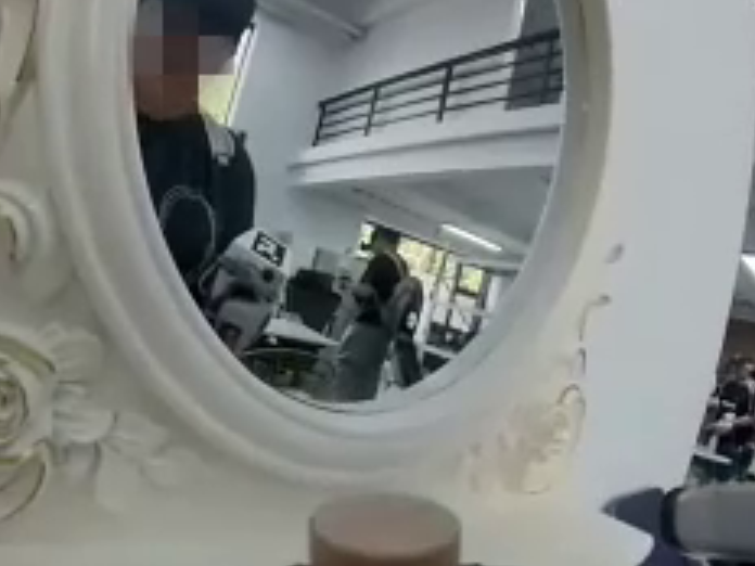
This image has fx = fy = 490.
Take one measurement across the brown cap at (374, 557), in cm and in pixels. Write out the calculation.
Physical size ≈ 3.0 cm
Endpoints: (310, 557), (460, 557)
Size in the image = 460 - 310 = 150 px
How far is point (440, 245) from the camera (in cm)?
44.9
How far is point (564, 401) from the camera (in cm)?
53.5
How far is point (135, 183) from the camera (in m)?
0.239
